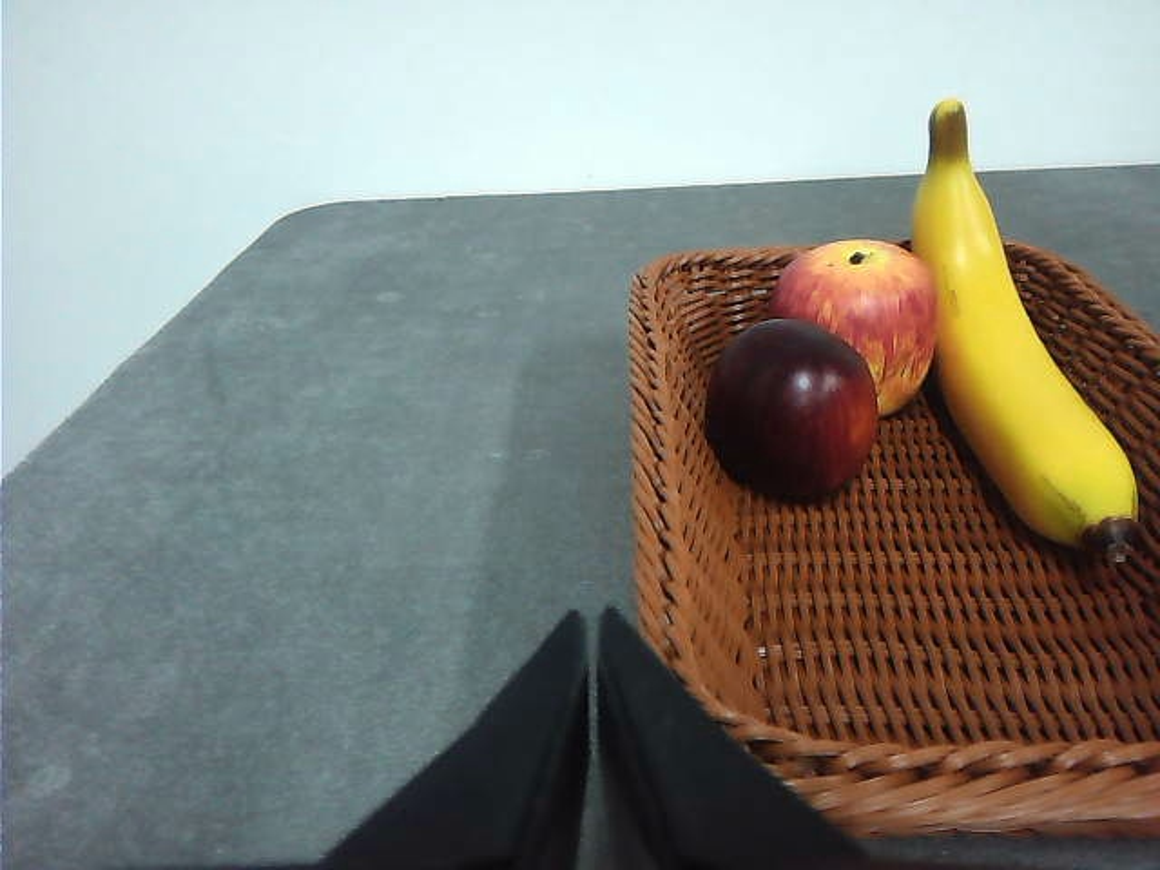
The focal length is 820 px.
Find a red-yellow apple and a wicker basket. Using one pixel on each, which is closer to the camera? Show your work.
Red-yellow apple: at (865, 309), depth ≈ 32.4 cm
Wicker basket: at (698, 600), depth ≈ 21.8 cm
Comparison: 21.8 < 32.4
Closer: wicker basket
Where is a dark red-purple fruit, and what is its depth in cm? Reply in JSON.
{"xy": [792, 408], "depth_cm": 28.9}
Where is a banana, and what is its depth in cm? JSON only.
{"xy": [1010, 372], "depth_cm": 31.5}
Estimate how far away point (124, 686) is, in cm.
26.8
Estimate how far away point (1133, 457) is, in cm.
29.5
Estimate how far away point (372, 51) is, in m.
0.647
